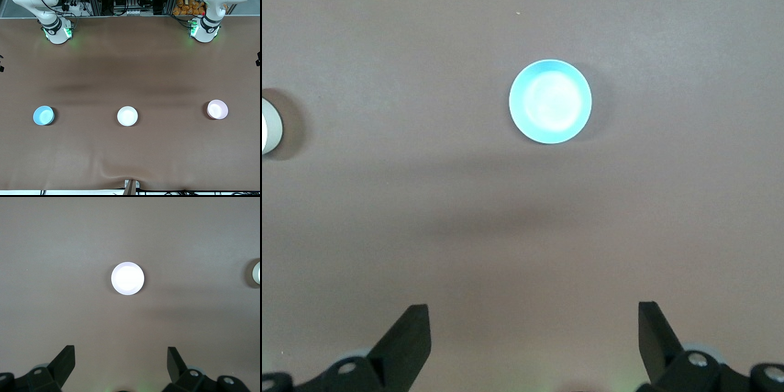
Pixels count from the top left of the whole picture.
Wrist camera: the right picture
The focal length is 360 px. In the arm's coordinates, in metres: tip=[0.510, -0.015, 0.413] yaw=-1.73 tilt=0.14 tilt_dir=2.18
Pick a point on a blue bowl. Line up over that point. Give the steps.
Blue bowl: at (550, 102)
Going straight down, the gripper lands at: (574, 162)
Error right in the image ≈ -0.035 m
Error up in the image ≈ 0.095 m
Image right, in the arm's axes = (cos(yaw), sin(yaw)) = (cos(-1.73), sin(-1.73)) = (-0.159, -0.987)
Image up, in the arm's axes = (-sin(yaw), cos(yaw)) = (0.987, -0.159)
Move = error right × image right + error up × image up = -0.035 × (-0.159, -0.987) + 0.095 × (0.987, -0.159) = (0.099, 0.019) m
Target = tip + move = (0.510, -0.015) + (0.099, 0.019) = (0.609, 0.004) m
Length of the move = √(0.099² + 0.019²) = 0.101 m
Already lined up (within 0.02 m)? 0.101 ≥ 0.02, so no
